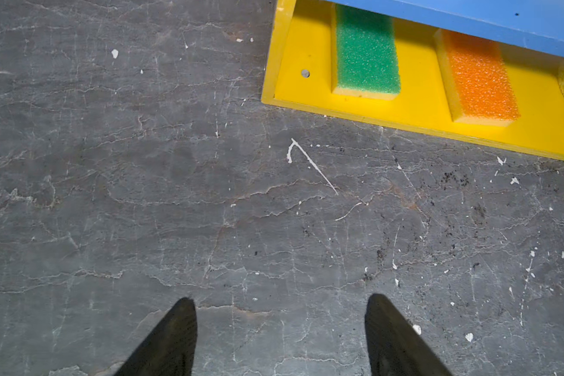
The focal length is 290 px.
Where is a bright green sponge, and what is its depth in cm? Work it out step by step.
Location: (367, 75)
Opposite edges: (333, 52), (396, 51)
Size in the image = √((396 - 333)² + (52 - 51)²) = 63 px
Real size ≈ 7.0 cm
Distance = focal length × real size / size in the image = 290 × 7.0 / 63 = 32.2 cm
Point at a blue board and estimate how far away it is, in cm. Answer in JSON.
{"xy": [507, 5], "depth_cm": 19.7}
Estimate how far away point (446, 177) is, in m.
0.31
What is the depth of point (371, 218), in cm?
28.2
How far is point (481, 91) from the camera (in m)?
0.32
